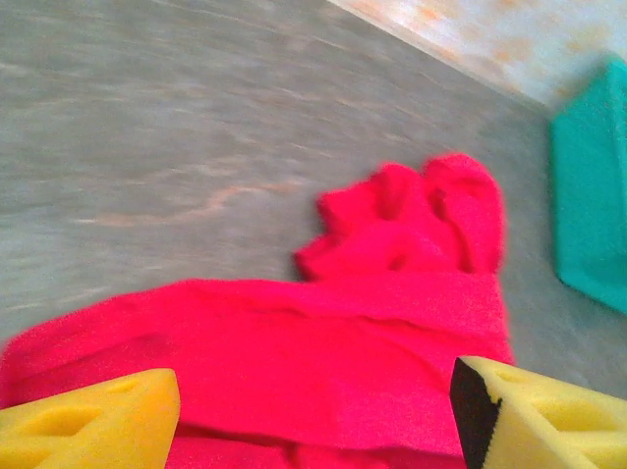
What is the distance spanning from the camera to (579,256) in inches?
19.25

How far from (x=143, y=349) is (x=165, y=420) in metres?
0.18

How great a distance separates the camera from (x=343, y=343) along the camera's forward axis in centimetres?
29.8

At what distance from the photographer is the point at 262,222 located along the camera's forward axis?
1.077 feet

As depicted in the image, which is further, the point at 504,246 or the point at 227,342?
the point at 504,246

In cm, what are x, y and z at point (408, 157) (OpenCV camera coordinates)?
(10.7, -8.7, 43.8)

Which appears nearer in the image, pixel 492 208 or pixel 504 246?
pixel 492 208

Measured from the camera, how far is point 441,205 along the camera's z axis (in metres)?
0.37

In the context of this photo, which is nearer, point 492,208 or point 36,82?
point 36,82

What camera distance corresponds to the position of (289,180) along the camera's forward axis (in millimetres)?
352

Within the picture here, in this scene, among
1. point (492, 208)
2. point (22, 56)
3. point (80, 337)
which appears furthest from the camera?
point (492, 208)

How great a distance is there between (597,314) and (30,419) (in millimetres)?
663

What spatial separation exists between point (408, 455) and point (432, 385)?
57 millimetres

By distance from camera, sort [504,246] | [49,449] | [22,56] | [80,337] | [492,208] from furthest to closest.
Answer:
1. [504,246]
2. [492,208]
3. [22,56]
4. [80,337]
5. [49,449]

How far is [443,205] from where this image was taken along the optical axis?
0.37 metres

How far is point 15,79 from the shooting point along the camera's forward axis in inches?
10.37

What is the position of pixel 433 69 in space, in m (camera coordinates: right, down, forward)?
(0.158, -0.217, 0.506)

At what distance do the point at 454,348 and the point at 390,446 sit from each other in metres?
0.09

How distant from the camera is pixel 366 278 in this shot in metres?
0.31

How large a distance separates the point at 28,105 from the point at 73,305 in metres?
0.14

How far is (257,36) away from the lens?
377mm

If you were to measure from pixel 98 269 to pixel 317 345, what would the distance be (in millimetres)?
165

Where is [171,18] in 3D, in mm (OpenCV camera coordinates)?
(-125, -191, 336)
